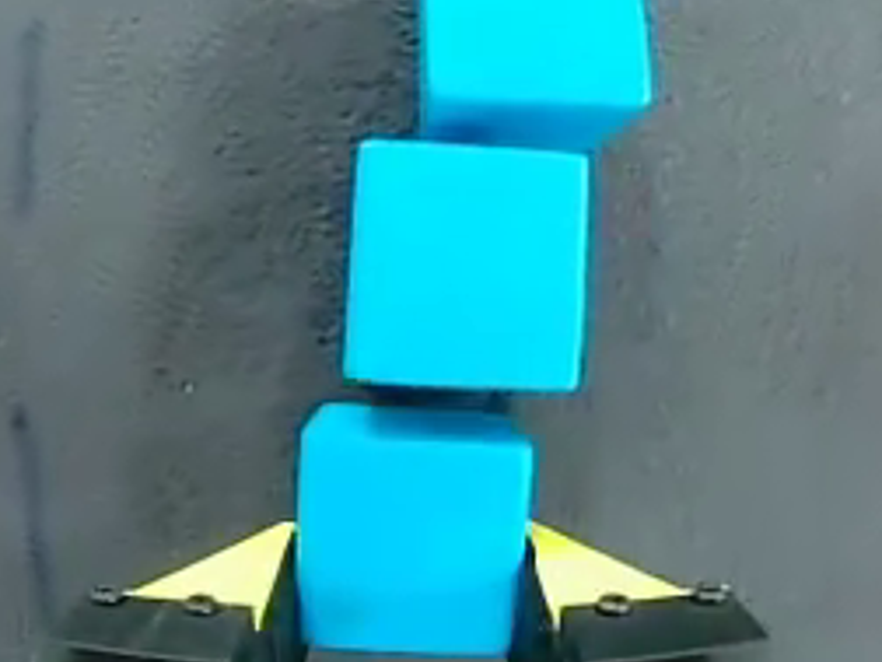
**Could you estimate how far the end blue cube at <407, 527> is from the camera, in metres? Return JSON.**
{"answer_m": 0.091}

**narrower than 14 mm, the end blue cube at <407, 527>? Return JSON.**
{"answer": false}

